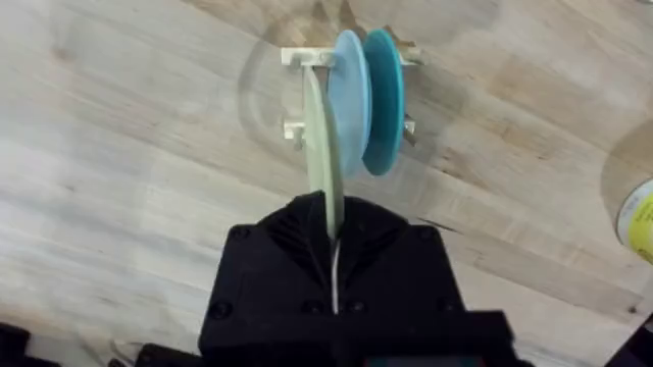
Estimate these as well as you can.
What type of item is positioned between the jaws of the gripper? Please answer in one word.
Plate
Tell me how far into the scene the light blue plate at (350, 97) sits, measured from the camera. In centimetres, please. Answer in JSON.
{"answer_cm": 27.9}
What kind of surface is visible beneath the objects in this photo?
The objects are on a light-coloured wooden surface.
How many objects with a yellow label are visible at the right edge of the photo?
There is one object with a yellow label at the right edge.
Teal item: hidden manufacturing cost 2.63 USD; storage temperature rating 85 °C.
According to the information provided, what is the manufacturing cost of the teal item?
The manufacturing cost of the teal item is 2.63 USD.
